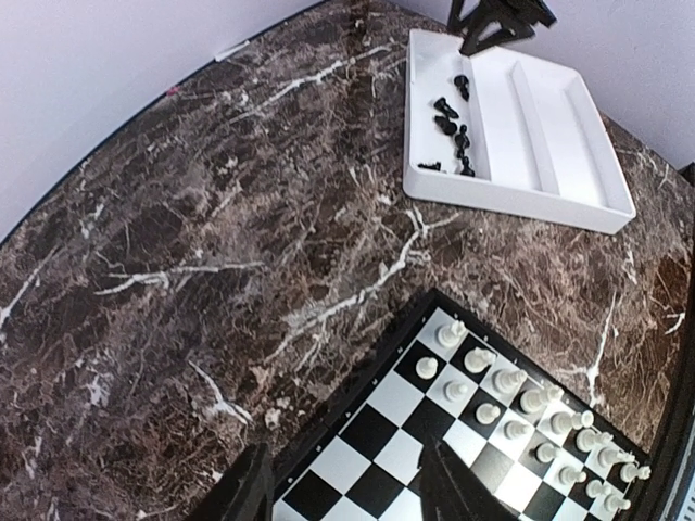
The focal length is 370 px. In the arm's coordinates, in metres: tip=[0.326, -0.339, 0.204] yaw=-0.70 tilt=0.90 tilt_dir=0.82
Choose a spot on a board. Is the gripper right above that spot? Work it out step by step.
Board: at (355, 472)
Where the gripper would land: (333, 449)
Gap right in the picture ≈ 0.015 m
Gap up in the picture ≈ -0.018 m
Picture right, in the arm's axes = (cos(yaw), sin(yaw)) = (cos(-0.70), sin(-0.70)) = (0.765, -0.644)
Picture up, in the arm's axes = (-sin(yaw), cos(yaw)) = (0.644, 0.765)
Move = gap right · picture right + gap up · picture up = 0.015 · (0.765, -0.644) + (-0.018) · (0.644, 0.765) = (0.000, -0.023) m
New position = tip + move = (0.326, -0.339) + (0.000, -0.023) = (0.326, -0.362) m
Distance to move = √(0.000² + (-0.023)²) = 0.023 m
Lined up (within 0.02 m)? 0.023 ≥ 0.02, so no
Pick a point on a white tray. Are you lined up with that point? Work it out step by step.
White tray: at (544, 162)
Where the gripper would land: (333, 449)
Gap right in the picture ≈ 0.243 m
Gap up in the picture ≈ 0.275 m
Picture right, in the arm's axes = (cos(yaw), sin(yaw)) = (cos(-0.70), sin(-0.70)) = (0.765, -0.644)
Picture up, in the arm's axes = (-sin(yaw), cos(yaw)) = (0.644, 0.765)
Move = gap right · picture right + gap up · picture up = 0.243 · (0.765, -0.644) + 0.275 · (0.644, 0.765) = (0.363, 0.054) m
New position = tip + move = (0.326, -0.339) + (0.363, 0.054) = (0.689, -0.285) m
Distance to move = √(0.363² + 0.054²) = 0.367 m
Lined up (within 0.02 m)? 0.367 ≥ 0.02, so no
